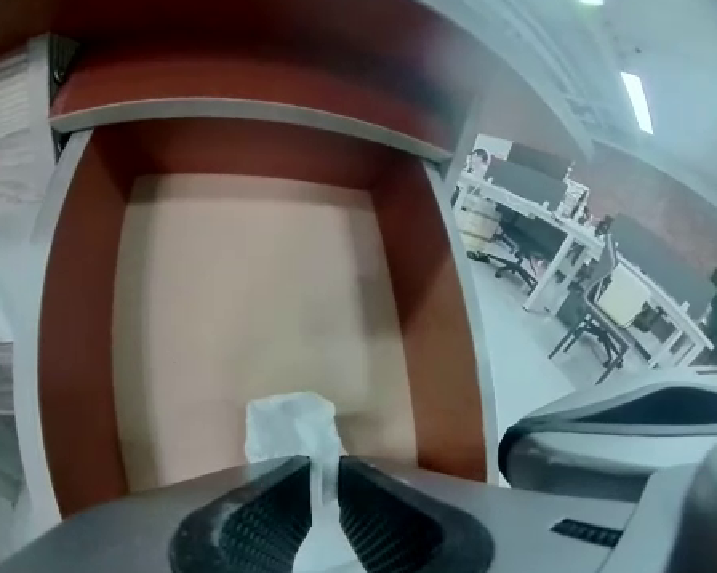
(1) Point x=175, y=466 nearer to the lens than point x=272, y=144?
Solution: Yes
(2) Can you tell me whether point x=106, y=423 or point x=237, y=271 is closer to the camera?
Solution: Pretty sure it's point x=106, y=423.
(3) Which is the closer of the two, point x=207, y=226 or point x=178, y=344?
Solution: It looks like point x=178, y=344 is nearer.
